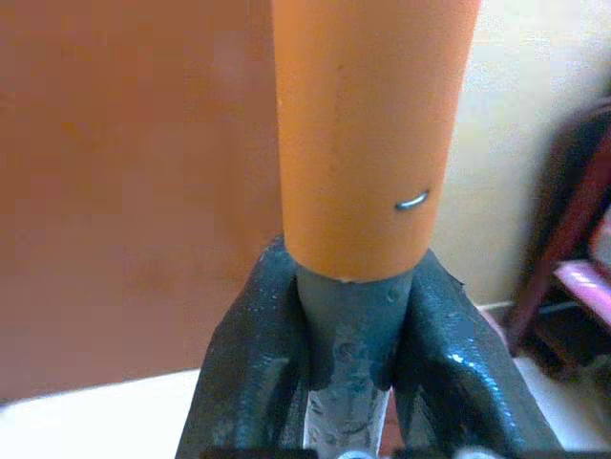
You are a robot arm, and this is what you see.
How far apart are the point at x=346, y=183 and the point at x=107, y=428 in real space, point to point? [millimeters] 1045mm.
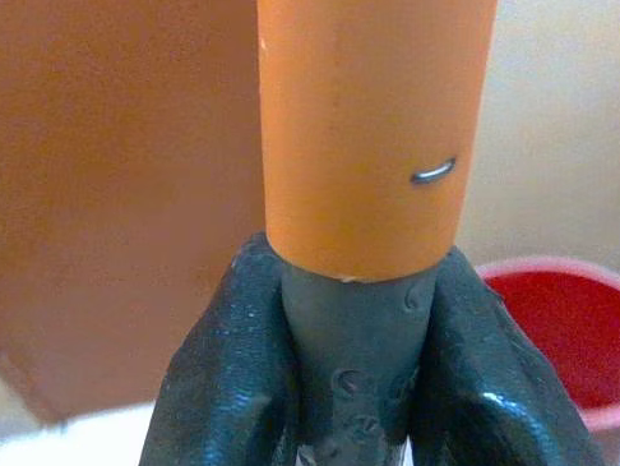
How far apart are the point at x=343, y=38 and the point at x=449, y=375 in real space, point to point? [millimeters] 41mm.
